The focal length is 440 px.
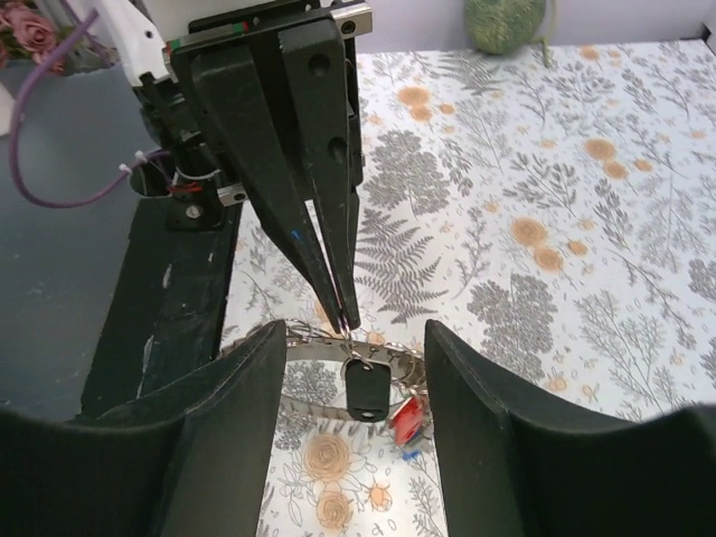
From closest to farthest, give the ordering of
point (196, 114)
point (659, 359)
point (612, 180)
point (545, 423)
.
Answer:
1. point (545, 423)
2. point (196, 114)
3. point (659, 359)
4. point (612, 180)

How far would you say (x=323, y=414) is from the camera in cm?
39.1

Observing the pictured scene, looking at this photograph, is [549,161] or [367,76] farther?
[367,76]

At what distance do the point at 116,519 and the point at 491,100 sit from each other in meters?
0.682

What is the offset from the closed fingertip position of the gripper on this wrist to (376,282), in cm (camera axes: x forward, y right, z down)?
(32.3, 2.1, -0.9)

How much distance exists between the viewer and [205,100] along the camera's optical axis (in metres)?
0.154

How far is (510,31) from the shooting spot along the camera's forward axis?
24.61 inches

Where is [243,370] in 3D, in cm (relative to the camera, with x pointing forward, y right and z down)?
(9.7, -2.5, 2.1)

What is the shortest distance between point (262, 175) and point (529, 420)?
0.138 metres

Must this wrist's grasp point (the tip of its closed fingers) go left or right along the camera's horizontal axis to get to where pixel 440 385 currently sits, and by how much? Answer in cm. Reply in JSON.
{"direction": "right", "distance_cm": 2.3}

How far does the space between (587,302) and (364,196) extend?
10.85 inches

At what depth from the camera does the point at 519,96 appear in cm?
63.6

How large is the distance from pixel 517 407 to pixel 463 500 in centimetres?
3.0

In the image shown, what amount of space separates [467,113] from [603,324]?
34.5 centimetres

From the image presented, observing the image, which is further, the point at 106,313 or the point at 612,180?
the point at 612,180

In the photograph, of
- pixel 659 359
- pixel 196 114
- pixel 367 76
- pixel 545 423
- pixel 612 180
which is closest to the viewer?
pixel 545 423

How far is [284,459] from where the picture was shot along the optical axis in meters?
0.377

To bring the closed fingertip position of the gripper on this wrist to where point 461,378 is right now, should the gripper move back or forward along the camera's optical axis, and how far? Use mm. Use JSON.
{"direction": "back", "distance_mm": 55}

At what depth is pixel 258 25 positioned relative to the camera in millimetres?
157

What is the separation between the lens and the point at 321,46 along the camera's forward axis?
15.2 cm

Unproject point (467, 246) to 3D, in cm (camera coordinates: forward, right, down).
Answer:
(49.3, 12.2, -3.0)

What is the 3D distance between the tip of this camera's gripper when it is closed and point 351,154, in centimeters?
9.8

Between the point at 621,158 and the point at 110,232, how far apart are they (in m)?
0.645

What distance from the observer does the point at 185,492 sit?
0.064 meters

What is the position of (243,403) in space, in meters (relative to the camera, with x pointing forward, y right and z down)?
(0.093, -0.024, 0.027)

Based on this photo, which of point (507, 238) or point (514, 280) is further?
point (507, 238)

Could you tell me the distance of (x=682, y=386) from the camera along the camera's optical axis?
39.9cm
